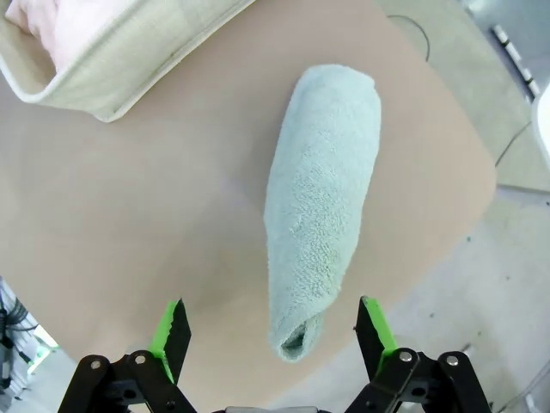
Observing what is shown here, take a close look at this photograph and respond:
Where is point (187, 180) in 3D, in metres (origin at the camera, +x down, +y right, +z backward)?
(-0.034, -0.090, -0.311)

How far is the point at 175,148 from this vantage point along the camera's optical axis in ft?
1.00

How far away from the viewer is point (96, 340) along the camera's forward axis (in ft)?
1.10

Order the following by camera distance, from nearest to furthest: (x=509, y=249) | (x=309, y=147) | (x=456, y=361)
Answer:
1. (x=456, y=361)
2. (x=309, y=147)
3. (x=509, y=249)

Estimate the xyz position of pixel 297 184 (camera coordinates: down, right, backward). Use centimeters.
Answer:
(-1.8, 1.3, -18.7)

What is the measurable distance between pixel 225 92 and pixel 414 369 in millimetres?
292

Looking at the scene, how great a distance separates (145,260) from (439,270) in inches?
54.54

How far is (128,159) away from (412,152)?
1.017ft

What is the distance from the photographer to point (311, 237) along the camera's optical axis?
0.527ft

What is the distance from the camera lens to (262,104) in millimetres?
303

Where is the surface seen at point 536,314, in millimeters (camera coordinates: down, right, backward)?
(672, 1741, -1464)

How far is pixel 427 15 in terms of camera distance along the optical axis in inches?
43.98

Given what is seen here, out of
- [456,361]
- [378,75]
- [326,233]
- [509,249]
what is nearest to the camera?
[456,361]

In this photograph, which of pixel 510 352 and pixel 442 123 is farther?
pixel 510 352

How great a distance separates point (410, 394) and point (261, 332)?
28.0cm

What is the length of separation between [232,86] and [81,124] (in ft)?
0.58

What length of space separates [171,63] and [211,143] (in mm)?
94

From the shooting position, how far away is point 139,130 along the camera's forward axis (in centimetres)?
30.0

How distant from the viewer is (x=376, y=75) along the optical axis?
0.30m

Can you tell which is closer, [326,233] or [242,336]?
[326,233]

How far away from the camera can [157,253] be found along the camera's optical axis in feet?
1.06

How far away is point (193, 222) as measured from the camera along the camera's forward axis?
31.9cm

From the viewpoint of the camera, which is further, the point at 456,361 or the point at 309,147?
the point at 309,147
